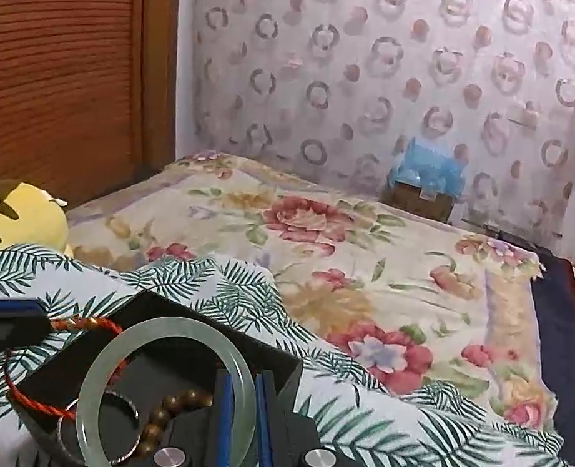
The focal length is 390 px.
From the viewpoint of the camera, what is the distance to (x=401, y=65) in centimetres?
176.4

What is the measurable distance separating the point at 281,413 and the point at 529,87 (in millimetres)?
2044

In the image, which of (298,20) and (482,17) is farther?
(298,20)

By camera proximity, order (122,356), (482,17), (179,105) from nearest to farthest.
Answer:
(122,356), (482,17), (179,105)

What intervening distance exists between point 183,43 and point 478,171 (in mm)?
1778

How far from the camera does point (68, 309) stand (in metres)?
0.309

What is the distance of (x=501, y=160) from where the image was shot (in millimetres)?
1729

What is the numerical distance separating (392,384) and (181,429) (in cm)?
60.6

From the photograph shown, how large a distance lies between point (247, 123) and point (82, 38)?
4.276ft

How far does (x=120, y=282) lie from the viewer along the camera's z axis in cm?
35.4

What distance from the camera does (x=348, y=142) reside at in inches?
79.49

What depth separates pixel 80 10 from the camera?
2.870 ft

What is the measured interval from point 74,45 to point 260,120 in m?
1.318

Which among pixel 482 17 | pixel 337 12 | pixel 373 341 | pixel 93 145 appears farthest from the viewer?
pixel 337 12

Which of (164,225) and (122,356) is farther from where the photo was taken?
(164,225)

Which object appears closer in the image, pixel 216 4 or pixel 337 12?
pixel 337 12

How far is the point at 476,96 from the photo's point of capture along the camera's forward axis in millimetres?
1684

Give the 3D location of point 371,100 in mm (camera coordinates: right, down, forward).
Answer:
(444, -694, 1891)

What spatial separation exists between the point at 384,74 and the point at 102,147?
1392mm

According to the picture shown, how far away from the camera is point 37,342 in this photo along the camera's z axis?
0.478 feet

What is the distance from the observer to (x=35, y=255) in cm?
37.8

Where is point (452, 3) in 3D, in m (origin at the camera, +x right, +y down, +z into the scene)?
(0.838, -1.159, 1.532)

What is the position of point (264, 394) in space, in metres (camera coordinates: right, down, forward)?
(-0.006, 0.046, 0.104)
